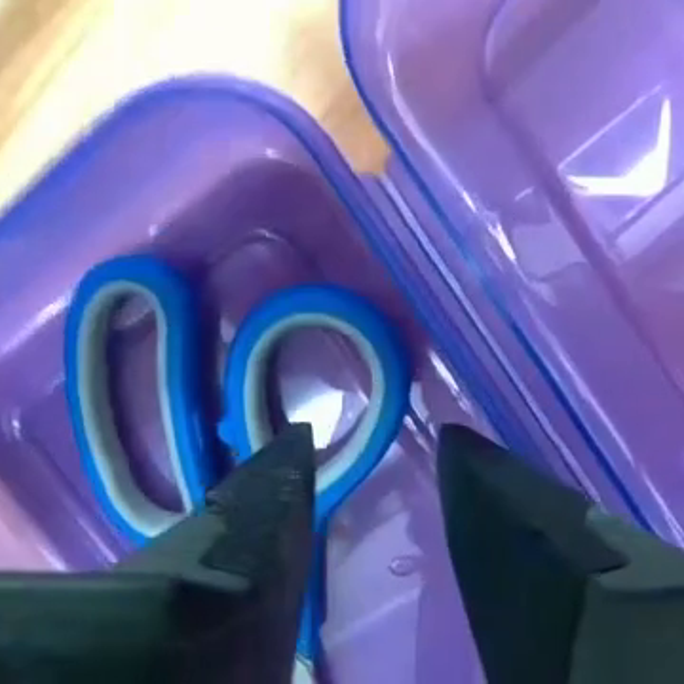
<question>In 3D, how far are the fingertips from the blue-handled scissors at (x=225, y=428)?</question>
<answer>39 millimetres</answer>
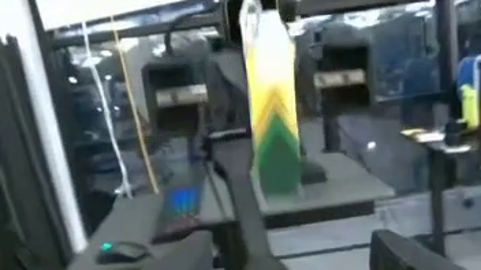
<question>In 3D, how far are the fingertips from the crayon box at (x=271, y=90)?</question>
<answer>150 millimetres</answer>
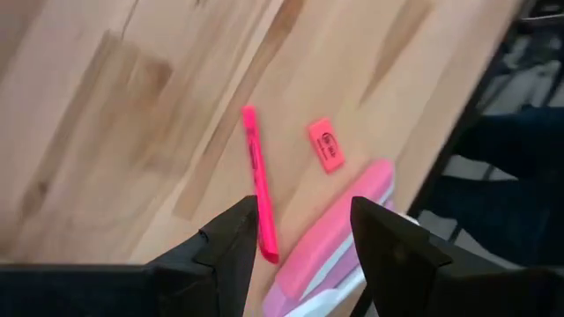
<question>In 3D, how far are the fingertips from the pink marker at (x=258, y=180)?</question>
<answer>131 millimetres</answer>
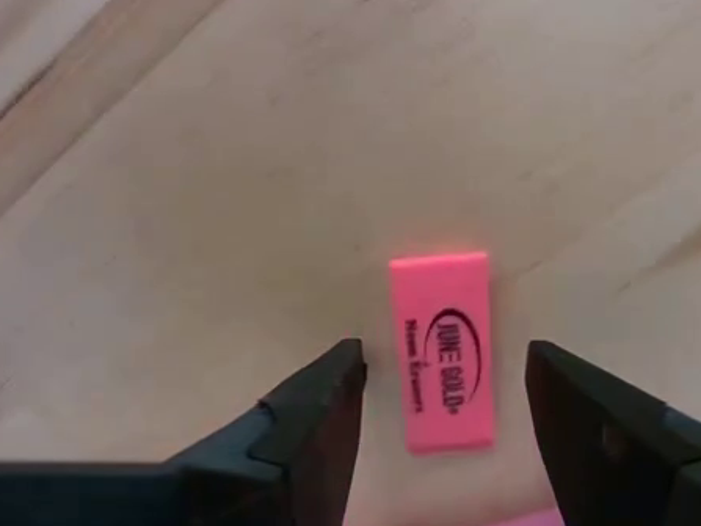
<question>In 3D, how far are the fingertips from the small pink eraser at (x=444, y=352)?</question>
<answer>4 millimetres</answer>
